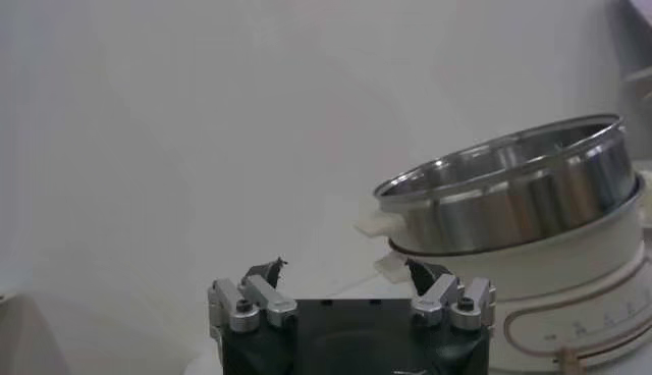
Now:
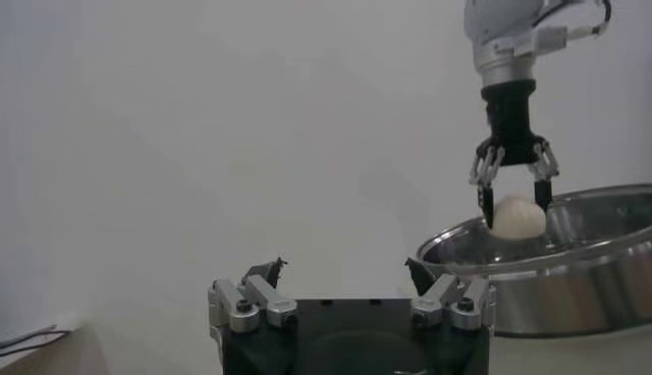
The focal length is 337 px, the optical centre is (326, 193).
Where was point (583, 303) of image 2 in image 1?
[522, 216]
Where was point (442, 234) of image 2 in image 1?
[399, 177]
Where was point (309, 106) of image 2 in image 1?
[260, 54]
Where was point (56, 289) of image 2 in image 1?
out of view
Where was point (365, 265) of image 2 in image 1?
[323, 218]
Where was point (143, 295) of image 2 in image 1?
[89, 258]
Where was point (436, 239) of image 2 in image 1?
[393, 182]
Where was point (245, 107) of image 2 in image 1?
[190, 54]
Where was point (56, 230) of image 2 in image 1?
out of view
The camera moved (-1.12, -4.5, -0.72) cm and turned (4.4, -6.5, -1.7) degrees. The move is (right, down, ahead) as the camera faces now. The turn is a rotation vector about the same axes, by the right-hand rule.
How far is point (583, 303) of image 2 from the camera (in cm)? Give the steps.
Same point in image 1: (522, 216)
Lens distortion: small
Without the rotation = (522, 216) rotated by (-4.4, 6.5, 1.7) degrees = (578, 252)
Parallax in y = 252 − 303 = -51 px
Pixels from centre = 252 − 193 = 59 px
Depth = (focal length × move down − pixels from centre × move ahead) / parallax = (337 × (-4.5) − 59 × (-0.72)) / (-51) = (-1516.5 − (-42.48)) / (-51) = -1474.02 / (-51) = 28.9 cm
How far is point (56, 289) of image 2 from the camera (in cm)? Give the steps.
Same point in image 1: out of view, so can't triangulate
Depth ≈ 69.0 cm
